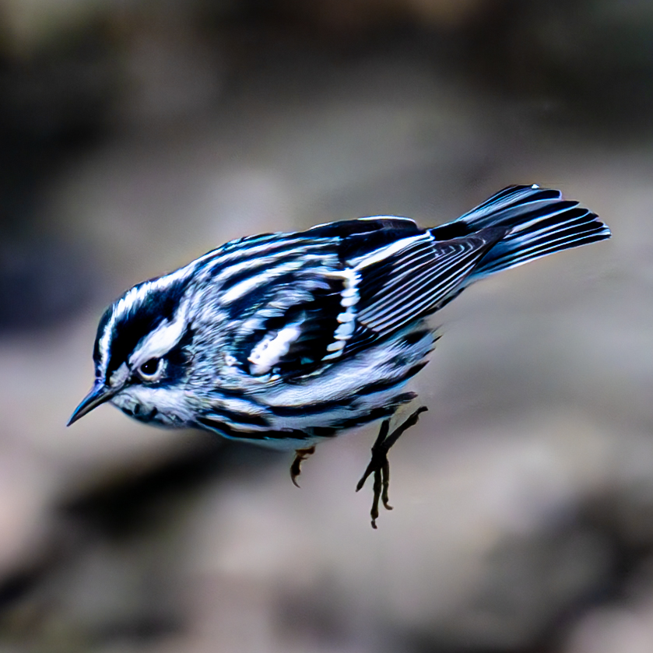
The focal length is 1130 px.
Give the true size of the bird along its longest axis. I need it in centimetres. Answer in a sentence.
The actual length of the bird is close to 12.0 cm.
